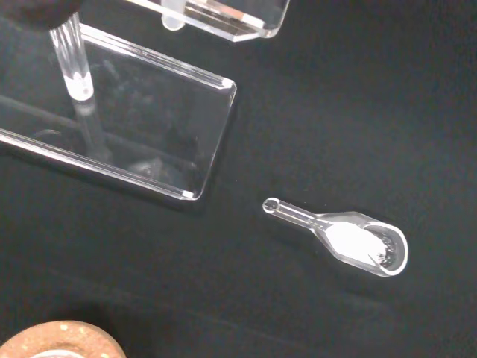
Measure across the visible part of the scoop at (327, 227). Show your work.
True size ≈ 10.8 cm
Edge pixels: (263, 202), (408, 260)
Size in the image = √((408 - 263)² + (260 - 202)²) = 156 px
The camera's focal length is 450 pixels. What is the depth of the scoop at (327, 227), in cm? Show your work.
Distance from the camera = focal length × true size / size in the image = 450 × 10.8 / 156 = 31.2 cm
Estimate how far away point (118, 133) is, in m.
0.315
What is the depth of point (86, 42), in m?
0.328
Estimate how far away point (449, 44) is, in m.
0.397
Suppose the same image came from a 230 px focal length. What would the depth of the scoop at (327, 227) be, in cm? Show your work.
Distance from the camera = focal length × true size / size in the image = 230 × 10.8 / 156 = 15.9 cm
